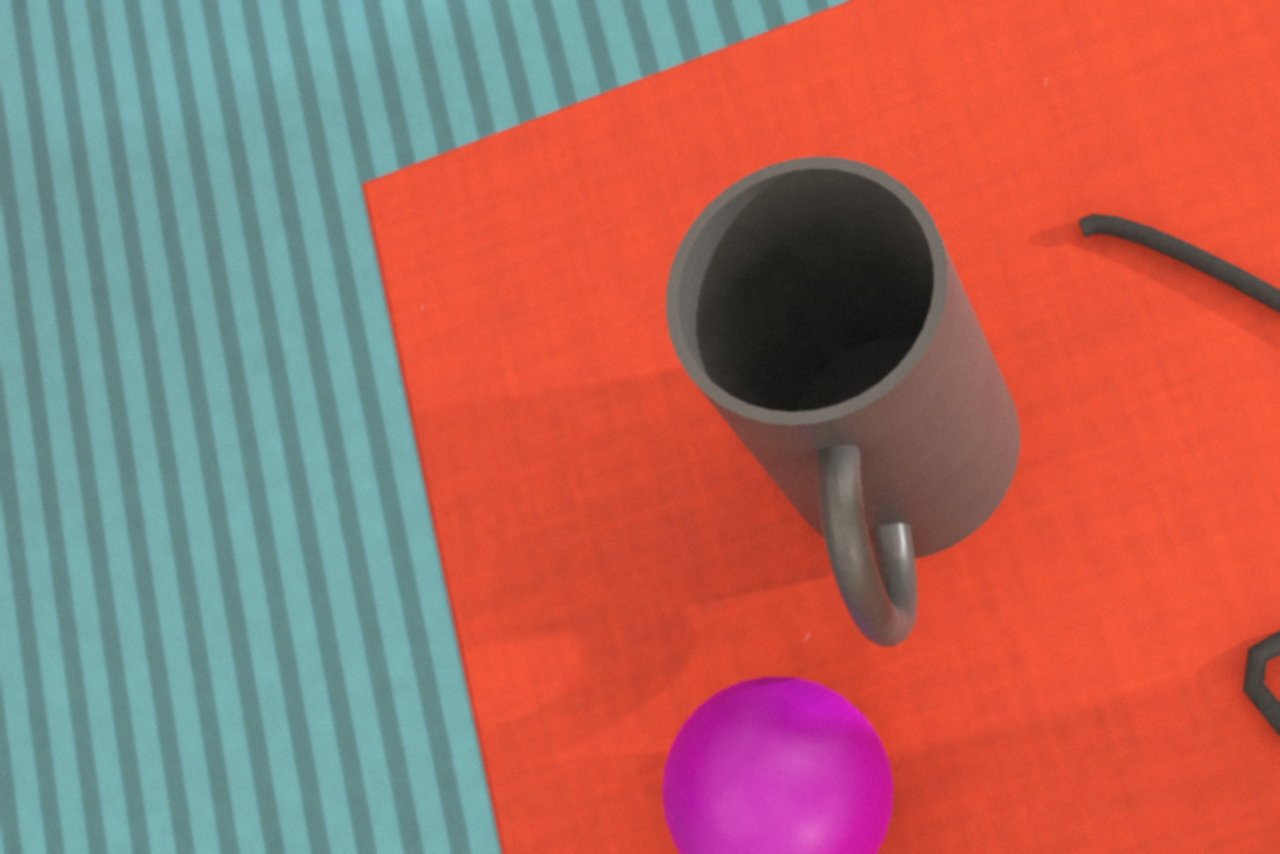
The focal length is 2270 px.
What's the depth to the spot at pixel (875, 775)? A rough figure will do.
It's about 543 mm away.

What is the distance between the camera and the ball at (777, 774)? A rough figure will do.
Close to 532 mm.

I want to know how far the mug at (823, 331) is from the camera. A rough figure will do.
About 601 mm from the camera.

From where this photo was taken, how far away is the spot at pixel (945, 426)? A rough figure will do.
About 531 mm from the camera.

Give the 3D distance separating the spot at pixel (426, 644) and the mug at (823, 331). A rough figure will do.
My estimate is 762 mm.

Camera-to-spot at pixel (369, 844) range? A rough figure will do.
Looks like 1297 mm.

